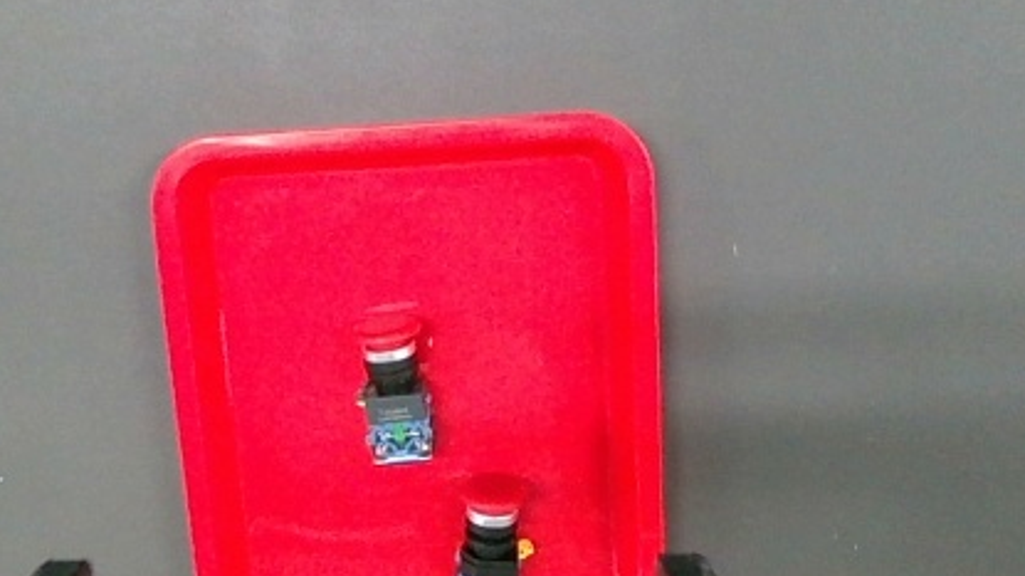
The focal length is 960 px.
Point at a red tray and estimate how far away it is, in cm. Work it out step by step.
Position in the image: (512, 223)
Edge pixels: (178, 421), (657, 404)
Span in pixels = sqrt((657 - 178)^2 + (421 - 404)^2) = 479 px
True span: about 26.8 cm
Depth = focal length * true span / span in pixels = 960 * 26.8 / 479 = 53.7 cm
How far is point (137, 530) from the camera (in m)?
0.576
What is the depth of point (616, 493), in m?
0.546
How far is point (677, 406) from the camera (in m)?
0.540
